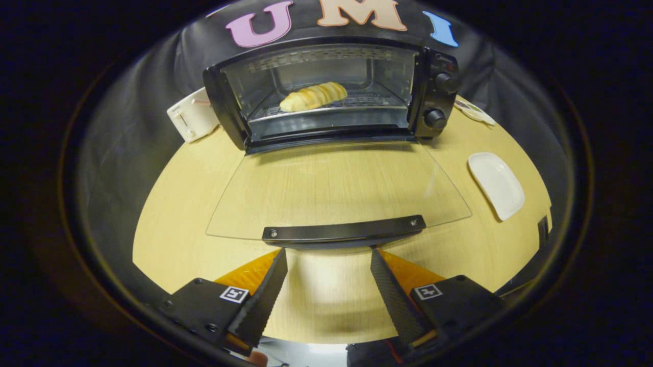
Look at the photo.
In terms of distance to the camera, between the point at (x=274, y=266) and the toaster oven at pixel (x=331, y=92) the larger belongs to the toaster oven at pixel (x=331, y=92).
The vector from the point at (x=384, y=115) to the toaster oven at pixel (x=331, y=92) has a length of 9.1 centimeters.
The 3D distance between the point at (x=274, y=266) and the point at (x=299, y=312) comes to 8.1 centimeters.
